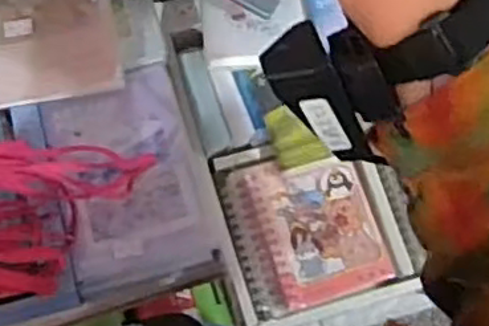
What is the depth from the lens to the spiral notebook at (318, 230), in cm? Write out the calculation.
Opposite edges: (266, 159), (313, 308)
Actual size parallel to the image plane ≈ 12.1 cm
Size in pixels = sqrt((313 - 266)^2 + (308 - 159)^2) = 156 px
Focal length ≈ 780 px
Depth = focal length * actual size / size in pixels = 780 * 12.1 / 156 = 60.5 cm
